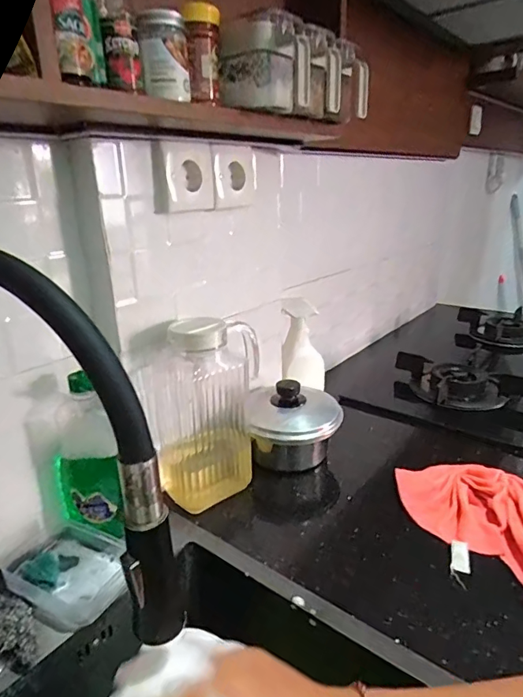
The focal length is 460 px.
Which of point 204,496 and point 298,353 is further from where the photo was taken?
point 298,353

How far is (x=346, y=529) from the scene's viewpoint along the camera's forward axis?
2.013 feet

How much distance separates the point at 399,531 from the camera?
59.7 cm

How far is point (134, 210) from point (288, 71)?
0.235 meters

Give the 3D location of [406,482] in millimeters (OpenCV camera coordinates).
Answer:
(212, 195, 678)

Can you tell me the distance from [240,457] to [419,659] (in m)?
0.330

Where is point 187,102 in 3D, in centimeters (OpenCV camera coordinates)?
(-7.6, -25.4, 47.5)

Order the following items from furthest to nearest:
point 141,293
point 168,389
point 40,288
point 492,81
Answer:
point 492,81 > point 168,389 > point 141,293 > point 40,288

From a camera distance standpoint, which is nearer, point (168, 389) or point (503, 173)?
point (168, 389)

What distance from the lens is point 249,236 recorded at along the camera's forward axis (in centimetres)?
72.8

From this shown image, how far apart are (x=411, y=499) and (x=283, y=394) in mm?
239

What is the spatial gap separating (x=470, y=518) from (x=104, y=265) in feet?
1.847

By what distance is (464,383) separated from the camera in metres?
0.942

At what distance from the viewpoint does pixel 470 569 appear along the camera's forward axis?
53.7 cm

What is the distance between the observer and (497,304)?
2.658 m

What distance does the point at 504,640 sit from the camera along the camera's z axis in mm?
456

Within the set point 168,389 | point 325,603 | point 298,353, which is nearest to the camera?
point 325,603

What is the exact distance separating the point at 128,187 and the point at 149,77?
12.7 cm

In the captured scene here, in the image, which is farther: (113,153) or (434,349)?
(434,349)

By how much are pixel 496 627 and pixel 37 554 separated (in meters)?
0.514

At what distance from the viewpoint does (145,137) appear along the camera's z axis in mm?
538

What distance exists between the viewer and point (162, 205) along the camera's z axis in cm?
58.2

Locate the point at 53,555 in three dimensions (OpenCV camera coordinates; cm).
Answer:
(-25.2, 25.2, 55.4)
